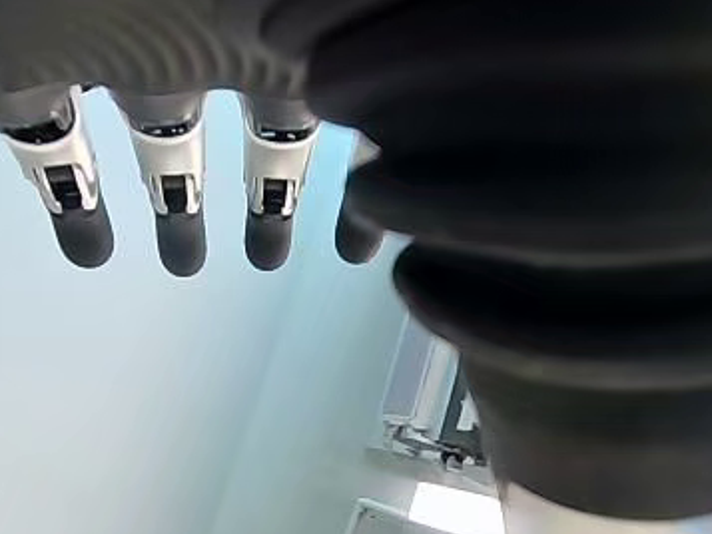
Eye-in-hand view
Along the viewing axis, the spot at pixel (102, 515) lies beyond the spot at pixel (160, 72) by 1563 mm.
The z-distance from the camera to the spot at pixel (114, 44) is 75 mm.
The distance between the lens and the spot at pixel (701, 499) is 69 mm.
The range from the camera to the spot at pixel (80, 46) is 77 mm.
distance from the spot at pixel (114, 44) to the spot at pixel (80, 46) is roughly 5 mm
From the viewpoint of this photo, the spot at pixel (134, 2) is 70 mm away.
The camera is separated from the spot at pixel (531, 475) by 71 mm.
